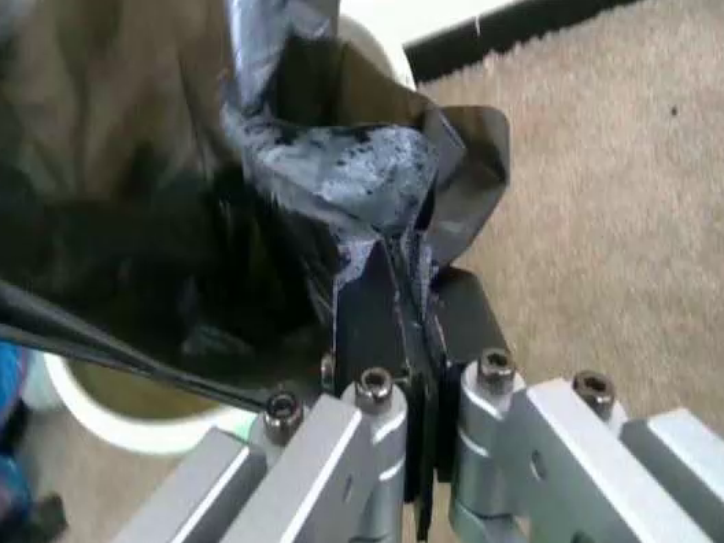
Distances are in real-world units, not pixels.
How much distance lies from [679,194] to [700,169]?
32 millimetres

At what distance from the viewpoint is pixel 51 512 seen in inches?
19.93

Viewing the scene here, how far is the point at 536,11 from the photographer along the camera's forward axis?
0.581 m

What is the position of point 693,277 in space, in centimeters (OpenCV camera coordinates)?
(31.8, 0.4, 43.7)

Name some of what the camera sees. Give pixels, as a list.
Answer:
- garbage bag [351, 189]

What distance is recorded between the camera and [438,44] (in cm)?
60.3

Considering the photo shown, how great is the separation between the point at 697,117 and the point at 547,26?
194 millimetres

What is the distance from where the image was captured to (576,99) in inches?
21.76

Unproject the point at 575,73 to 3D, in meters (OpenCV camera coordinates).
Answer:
(0.269, -0.188, 0.568)

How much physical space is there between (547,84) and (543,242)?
0.181m

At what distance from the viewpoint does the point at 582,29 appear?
59.0 cm

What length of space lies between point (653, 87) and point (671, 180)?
104 mm

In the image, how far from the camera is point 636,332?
42.9cm

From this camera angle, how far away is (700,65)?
525 millimetres

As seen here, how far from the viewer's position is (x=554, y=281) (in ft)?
1.541
